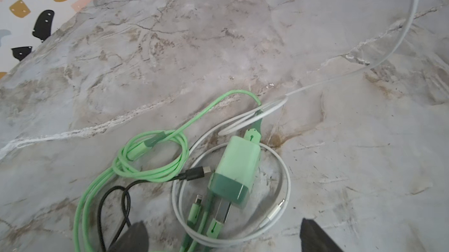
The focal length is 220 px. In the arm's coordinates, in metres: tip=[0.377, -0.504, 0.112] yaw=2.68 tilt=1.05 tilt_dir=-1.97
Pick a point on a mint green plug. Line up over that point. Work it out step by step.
Mint green plug: pixel (235, 173)
Going straight down, the gripper lands at: (239, 244)
Error right in the image ≈ 0.002 m
Error up in the image ≈ 0.040 m
Image right, in the arm's axes = (cos(yaw), sin(yaw)) = (cos(2.68), sin(2.68)) = (-0.895, 0.445)
Image up, in the arm's axes = (-sin(yaw), cos(yaw)) = (-0.445, -0.895)
Move = error right * image right + error up * image up = 0.002 * (-0.895, 0.445) + 0.040 * (-0.445, -0.895) = (-0.020, -0.035) m
Target = tip + move = (0.377, -0.504) + (-0.020, -0.035) = (0.357, -0.539) m
Distance to move = sqrt((-0.020)^2 + (-0.035)^2) = 0.040 m
Already lined up (within 0.02 m)? 0.040 >= 0.02, so no
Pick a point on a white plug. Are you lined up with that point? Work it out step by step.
White plug: pixel (273, 213)
Going straight down, the gripper lands at: (239, 244)
Error right in the image ≈ 0.028 m
Error up in the image ≈ 0.018 m
Image right, in the arm's axes = (cos(yaw), sin(yaw)) = (cos(2.68), sin(2.68)) = (-0.895, 0.445)
Image up, in the arm's axes = (-sin(yaw), cos(yaw)) = (-0.445, -0.895)
Move = error right * image right + error up * image up = 0.028 * (-0.895, 0.445) + 0.018 * (-0.445, -0.895) = (-0.033, -0.004) m
Target = tip + move = (0.377, -0.504) + (-0.033, -0.004) = (0.344, -0.508) m
Distance to move = sqrt((-0.033)^2 + (-0.004)^2) = 0.033 m
Lined up (within 0.02 m)? 0.033 >= 0.02, so no
